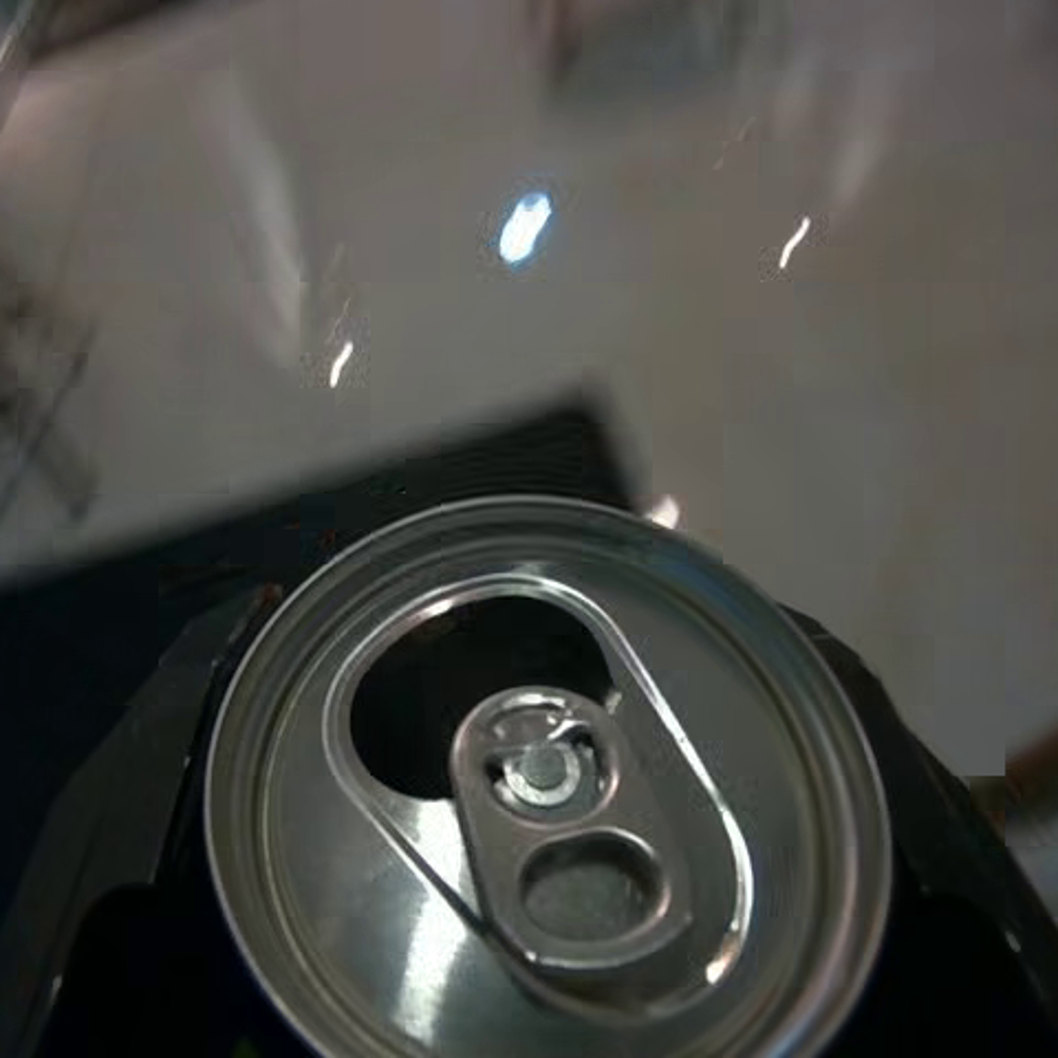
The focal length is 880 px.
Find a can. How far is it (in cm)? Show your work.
Position in the image: (545, 799)
Opposite edges: (208, 778), (876, 778)
Apparent size = 876 - 208 = 668 px
Real size: about 5.0 cm
Depth = focal length * real size / apparent size = 880 * 5.0 / 668 = 6.6 cm
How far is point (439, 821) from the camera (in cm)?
6.8
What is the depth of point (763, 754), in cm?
6.9
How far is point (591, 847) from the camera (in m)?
0.07
